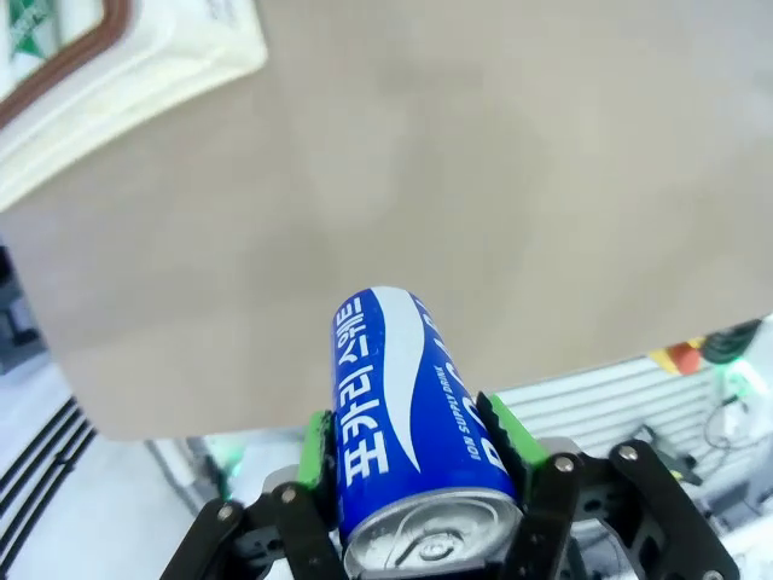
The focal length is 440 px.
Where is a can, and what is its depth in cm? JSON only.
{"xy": [425, 483], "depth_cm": 10.1}
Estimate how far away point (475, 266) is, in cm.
38.0
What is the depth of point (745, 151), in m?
0.317
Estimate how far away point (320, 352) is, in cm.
41.9
